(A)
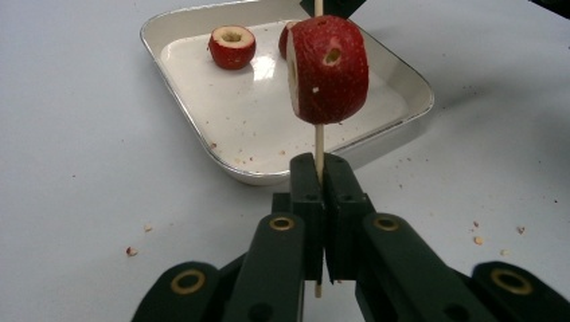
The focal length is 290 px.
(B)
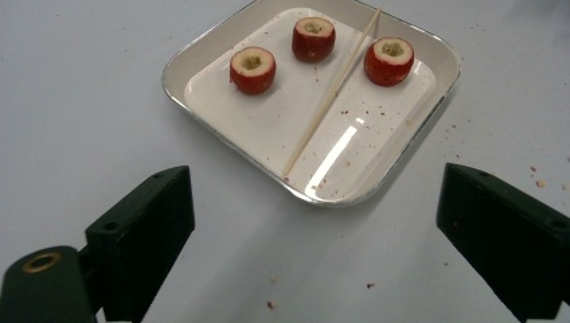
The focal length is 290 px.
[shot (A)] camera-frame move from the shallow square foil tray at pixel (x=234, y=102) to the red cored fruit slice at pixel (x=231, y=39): 0.5 cm to the left, 4.5 cm up and 1.7 cm forward
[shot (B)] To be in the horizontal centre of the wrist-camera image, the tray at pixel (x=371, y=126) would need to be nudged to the left.
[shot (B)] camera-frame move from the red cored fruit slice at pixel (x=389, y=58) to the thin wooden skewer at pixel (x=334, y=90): 3.2 cm to the left, 1.7 cm down and 1.2 cm forward
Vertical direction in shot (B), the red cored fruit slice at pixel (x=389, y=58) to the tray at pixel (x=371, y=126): down.
